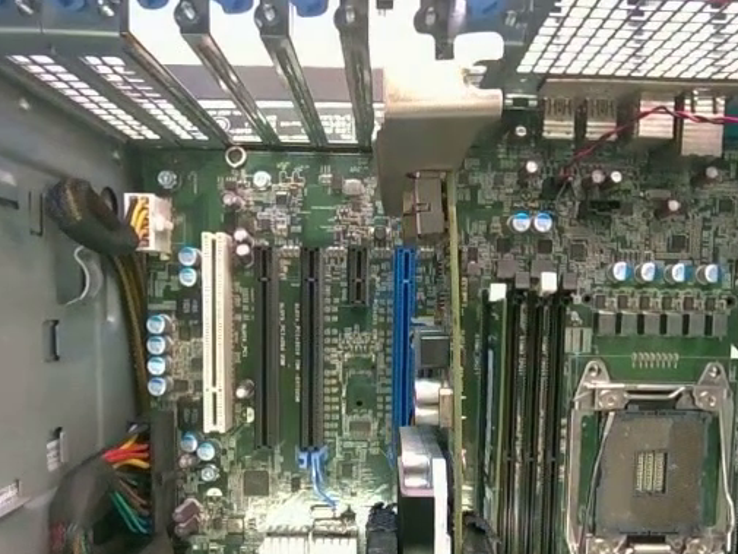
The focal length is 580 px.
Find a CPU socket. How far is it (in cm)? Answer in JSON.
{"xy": [649, 461], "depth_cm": 26.5}
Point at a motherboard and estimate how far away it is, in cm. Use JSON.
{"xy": [655, 294], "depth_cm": 26.0}
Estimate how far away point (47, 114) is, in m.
0.19
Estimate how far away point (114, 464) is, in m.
0.22
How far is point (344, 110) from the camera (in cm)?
20.6
